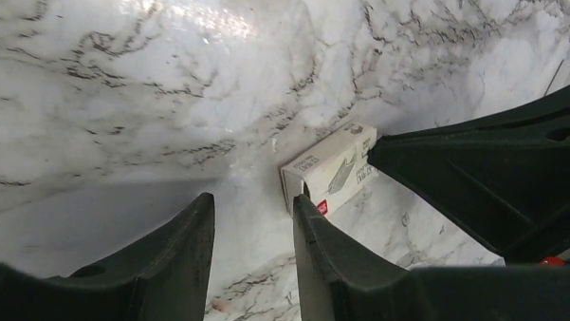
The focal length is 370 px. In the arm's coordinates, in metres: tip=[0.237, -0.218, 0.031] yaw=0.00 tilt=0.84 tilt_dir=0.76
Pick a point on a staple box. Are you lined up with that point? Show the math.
Staple box: pixel (328, 171)
Where the gripper would land if lowered straight down: (227, 187)
Error right in the picture ≈ 0.045 m
Error up in the picture ≈ 0.002 m
Picture right, in the arm's axes = (cos(yaw), sin(yaw)) = (cos(0.00), sin(0.00)) = (1.000, 0.000)
Picture up, in the arm's axes = (-sin(yaw), cos(yaw)) = (0.000, 1.000)
Move = error right × picture right + error up × picture up = 0.045 × (1.000, 0.000) + 0.002 × (0.000, 1.000) = (0.045, 0.002) m
Target = tip + move = (0.237, -0.218) + (0.045, 0.002) = (0.282, -0.216) m
Length of the move = √(0.045² + 0.002²) = 0.045 m
Lined up (within 0.02 m)? 0.045 ≥ 0.02, so no
